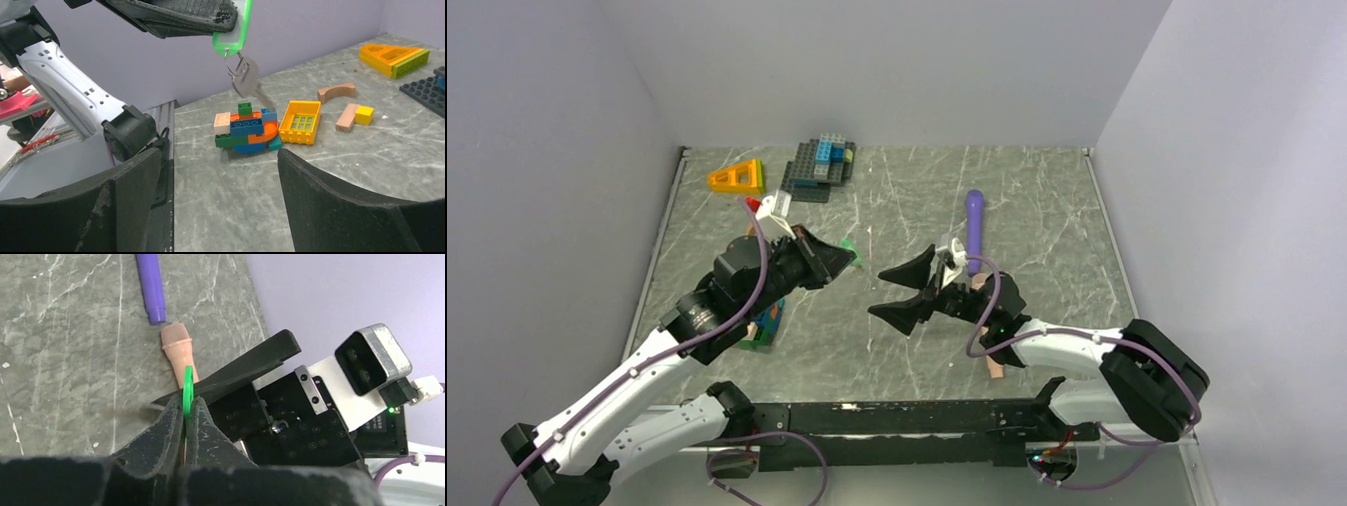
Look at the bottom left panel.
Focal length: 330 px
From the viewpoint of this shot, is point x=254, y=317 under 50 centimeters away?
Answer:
Nope.
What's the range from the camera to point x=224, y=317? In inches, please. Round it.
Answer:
27 inches.
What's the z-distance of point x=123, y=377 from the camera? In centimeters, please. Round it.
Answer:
46 centimeters.
